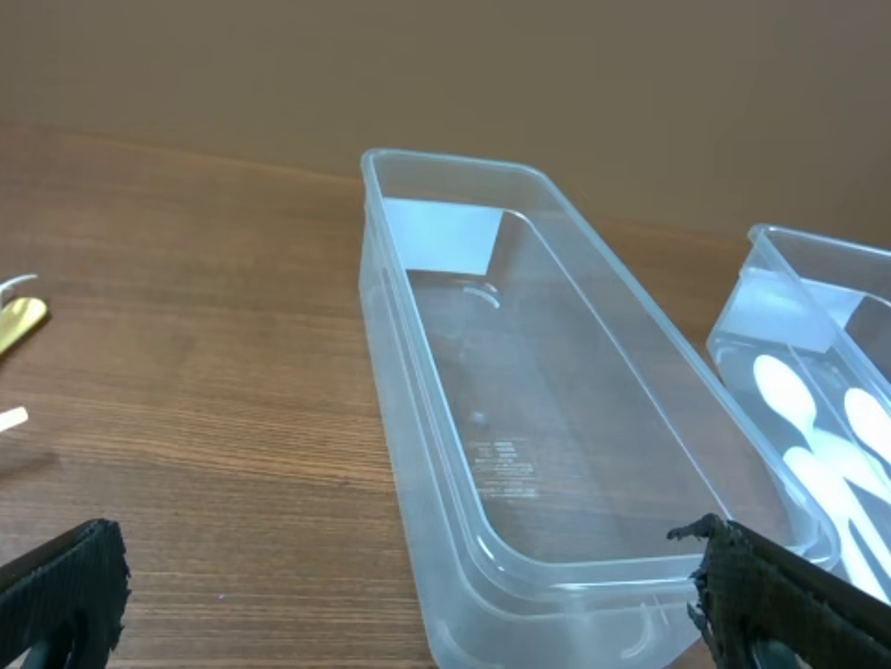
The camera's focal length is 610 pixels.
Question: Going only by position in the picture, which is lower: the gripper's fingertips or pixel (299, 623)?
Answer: pixel (299, 623)

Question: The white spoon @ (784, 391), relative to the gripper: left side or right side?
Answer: right

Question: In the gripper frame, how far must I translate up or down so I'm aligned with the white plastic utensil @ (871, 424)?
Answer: down: 156 mm

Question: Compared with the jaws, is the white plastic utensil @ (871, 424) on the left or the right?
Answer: right

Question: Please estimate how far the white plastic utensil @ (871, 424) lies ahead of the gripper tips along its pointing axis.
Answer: about 262 mm

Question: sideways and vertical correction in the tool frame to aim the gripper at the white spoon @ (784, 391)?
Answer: right: 263 mm / down: 151 mm

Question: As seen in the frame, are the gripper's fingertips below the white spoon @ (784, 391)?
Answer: yes

